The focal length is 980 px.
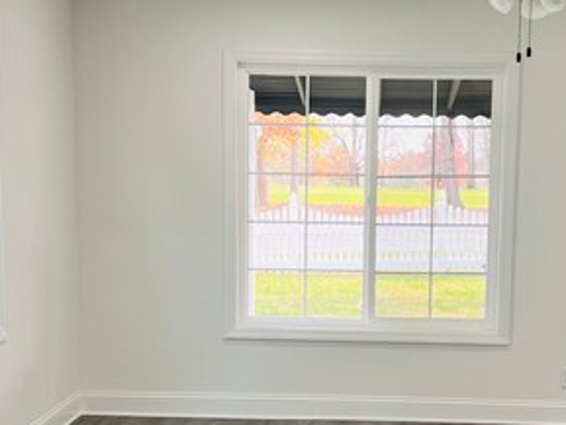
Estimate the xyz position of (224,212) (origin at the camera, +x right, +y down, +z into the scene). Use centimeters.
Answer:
(-35, 1, 595)

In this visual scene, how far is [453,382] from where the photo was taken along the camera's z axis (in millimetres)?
5837

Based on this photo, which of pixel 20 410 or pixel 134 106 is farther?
pixel 134 106

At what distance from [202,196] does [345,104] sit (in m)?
1.02

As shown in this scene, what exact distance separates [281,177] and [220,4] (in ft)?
3.48

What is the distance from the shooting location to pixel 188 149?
5963 mm

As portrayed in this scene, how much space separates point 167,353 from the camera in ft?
19.7

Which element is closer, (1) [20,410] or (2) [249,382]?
(1) [20,410]

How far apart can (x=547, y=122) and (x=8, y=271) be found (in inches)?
123

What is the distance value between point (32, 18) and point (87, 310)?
5.79 ft

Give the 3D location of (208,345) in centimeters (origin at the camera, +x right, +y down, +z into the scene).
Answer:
(-45, 82, 596)

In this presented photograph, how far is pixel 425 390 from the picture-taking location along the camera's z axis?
5854mm

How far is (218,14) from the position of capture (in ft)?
19.4

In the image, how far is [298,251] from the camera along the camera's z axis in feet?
19.7

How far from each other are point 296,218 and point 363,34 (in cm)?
116

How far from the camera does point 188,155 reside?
597 centimetres

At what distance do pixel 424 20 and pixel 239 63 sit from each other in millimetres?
1111

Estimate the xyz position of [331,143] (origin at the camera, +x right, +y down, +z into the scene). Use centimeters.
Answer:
(30, -41, 599)

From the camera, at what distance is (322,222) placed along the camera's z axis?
6.00 m

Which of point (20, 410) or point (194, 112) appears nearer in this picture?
point (20, 410)

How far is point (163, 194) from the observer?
236 inches
